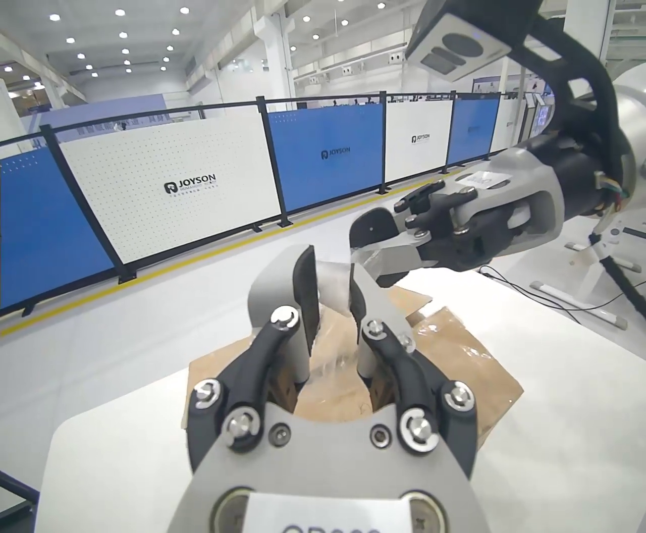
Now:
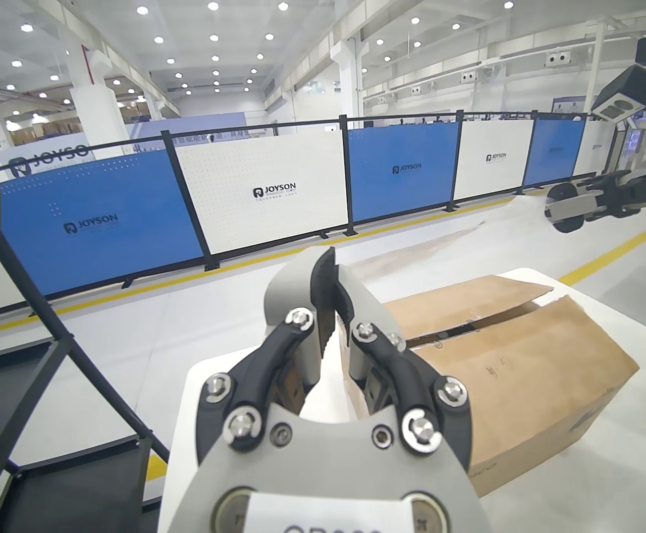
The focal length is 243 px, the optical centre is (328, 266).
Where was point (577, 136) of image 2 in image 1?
[492, 115]
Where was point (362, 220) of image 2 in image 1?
[296, 209]
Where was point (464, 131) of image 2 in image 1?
[389, 113]
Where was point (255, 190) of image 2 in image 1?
[167, 185]
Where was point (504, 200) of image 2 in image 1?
[431, 179]
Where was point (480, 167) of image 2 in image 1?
[406, 148]
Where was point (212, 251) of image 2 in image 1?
[124, 260]
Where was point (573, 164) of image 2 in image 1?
[490, 141]
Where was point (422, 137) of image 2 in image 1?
[349, 119]
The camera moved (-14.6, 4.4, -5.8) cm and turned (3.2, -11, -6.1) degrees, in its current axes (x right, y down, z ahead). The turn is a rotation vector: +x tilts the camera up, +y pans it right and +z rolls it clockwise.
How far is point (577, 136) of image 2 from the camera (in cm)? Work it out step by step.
Same point in image 1: (492, 115)
Lens distortion: too large to triangulate
Depth ≈ 316.9 cm
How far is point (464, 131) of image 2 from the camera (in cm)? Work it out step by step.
Same point in image 1: (389, 113)
Lens distortion: small
Without the rotation = (389, 113) rotated by (-3.2, 11, 6.1) degrees = (455, 131)
Parallax in x = 455 − 464 = -9 px, too small to triangulate
Depth ≈ 259.8 cm
